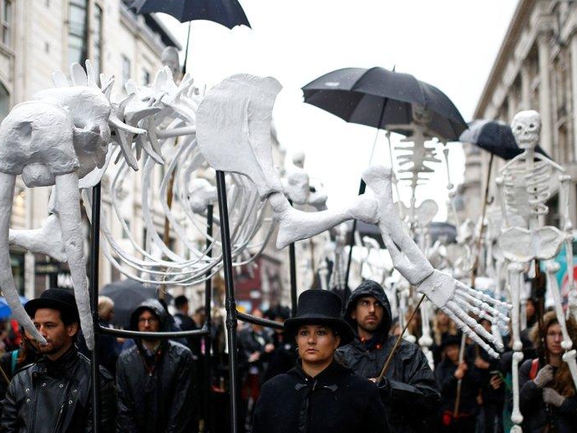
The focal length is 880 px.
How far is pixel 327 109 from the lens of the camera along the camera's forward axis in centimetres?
889

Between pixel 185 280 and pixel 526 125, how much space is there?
346cm

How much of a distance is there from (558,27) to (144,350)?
29987mm

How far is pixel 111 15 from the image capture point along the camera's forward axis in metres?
32.4

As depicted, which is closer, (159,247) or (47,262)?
(159,247)

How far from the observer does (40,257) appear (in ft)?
80.7

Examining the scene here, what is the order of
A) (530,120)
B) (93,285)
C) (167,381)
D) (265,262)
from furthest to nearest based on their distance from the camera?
(265,262), (530,120), (167,381), (93,285)

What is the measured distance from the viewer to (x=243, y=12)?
7401 millimetres

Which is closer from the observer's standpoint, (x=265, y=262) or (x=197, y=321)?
(x=197, y=321)

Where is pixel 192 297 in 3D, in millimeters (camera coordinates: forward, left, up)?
(45454, 4957, -4161)

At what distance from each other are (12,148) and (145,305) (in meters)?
3.21

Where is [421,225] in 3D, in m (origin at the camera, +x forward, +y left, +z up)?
(11.08, -1.64, -0.11)

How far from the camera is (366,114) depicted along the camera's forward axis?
9.09m

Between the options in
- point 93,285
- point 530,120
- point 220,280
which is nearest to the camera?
point 93,285

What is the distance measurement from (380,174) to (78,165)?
5.67 ft

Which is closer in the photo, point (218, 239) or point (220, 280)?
point (218, 239)

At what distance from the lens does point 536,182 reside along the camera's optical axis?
8096mm

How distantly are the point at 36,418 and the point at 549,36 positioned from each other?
33.8 meters

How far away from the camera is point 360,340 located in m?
6.17

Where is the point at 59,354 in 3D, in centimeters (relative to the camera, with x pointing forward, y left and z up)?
(505, 132, -79)

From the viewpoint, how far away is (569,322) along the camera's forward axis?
755 cm

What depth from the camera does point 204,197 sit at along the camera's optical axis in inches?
351

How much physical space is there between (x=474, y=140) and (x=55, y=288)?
6.69 meters
